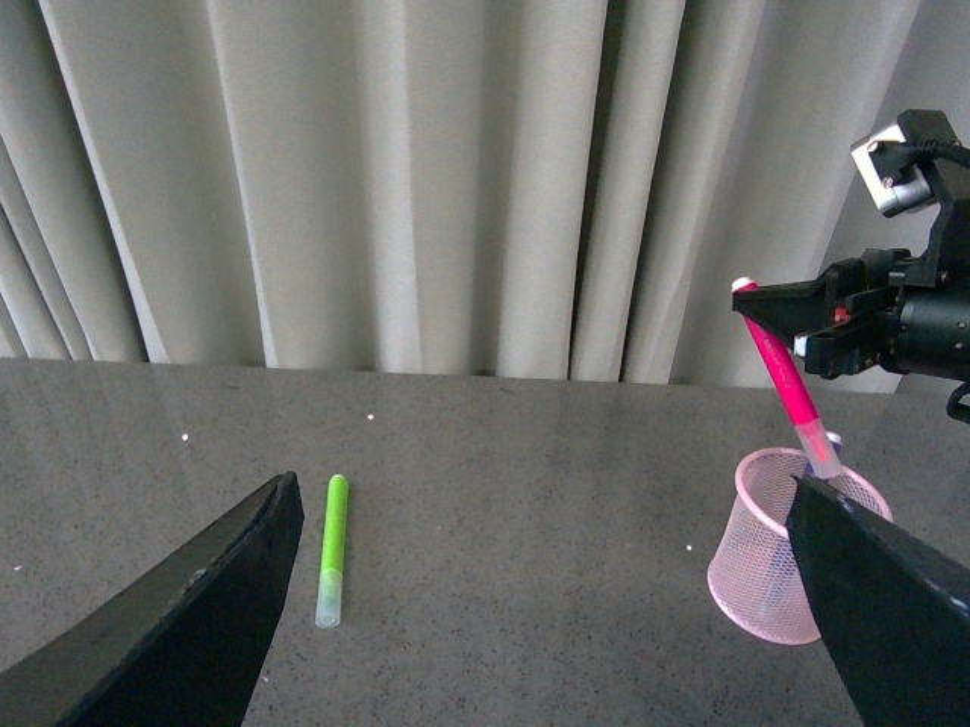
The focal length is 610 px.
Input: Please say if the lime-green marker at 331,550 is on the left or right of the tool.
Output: left
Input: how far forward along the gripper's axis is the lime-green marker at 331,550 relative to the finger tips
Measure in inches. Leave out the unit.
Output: 9.1
